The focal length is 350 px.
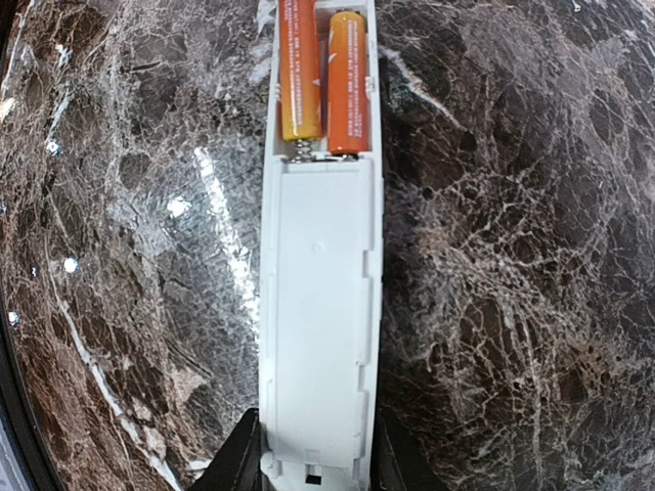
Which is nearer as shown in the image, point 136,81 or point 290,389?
point 290,389

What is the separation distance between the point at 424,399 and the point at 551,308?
0.05 m

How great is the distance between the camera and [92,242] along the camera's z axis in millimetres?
128

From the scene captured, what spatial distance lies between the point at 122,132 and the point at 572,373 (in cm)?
18.9

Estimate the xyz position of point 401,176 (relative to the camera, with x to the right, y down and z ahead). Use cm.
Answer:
(2.5, -2.1, 10.0)

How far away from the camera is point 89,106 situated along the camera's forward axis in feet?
0.45

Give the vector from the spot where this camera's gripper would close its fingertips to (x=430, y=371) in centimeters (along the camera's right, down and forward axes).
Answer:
(3.2, -1.5, 0.1)

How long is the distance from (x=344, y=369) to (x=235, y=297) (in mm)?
48

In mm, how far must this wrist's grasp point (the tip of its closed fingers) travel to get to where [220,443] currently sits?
42

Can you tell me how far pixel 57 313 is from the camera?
133mm

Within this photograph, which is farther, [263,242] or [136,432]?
[136,432]

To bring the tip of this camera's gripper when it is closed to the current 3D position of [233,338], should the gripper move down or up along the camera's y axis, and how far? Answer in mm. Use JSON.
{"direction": "up", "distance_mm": 22}

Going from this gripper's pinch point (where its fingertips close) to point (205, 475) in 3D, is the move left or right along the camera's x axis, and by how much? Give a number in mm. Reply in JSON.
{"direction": "left", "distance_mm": 24}

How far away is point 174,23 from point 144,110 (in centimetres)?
4.5

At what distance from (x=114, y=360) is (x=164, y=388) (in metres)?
0.03

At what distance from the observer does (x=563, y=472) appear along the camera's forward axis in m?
0.08

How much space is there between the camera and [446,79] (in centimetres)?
9.8

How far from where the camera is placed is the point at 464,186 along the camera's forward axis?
0.10m

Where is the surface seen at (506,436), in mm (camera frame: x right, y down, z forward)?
(58, 58, 86)

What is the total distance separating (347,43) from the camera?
0.269 feet

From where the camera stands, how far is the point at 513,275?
0.09 meters

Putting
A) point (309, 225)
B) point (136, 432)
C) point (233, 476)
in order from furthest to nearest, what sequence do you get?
1. point (136, 432)
2. point (309, 225)
3. point (233, 476)

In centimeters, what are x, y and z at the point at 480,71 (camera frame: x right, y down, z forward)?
(5.2, -5.7, 9.5)

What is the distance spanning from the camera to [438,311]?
9.5cm

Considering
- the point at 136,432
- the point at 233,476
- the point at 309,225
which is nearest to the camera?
the point at 233,476

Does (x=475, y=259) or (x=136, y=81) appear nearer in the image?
(x=475, y=259)

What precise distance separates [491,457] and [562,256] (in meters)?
0.07
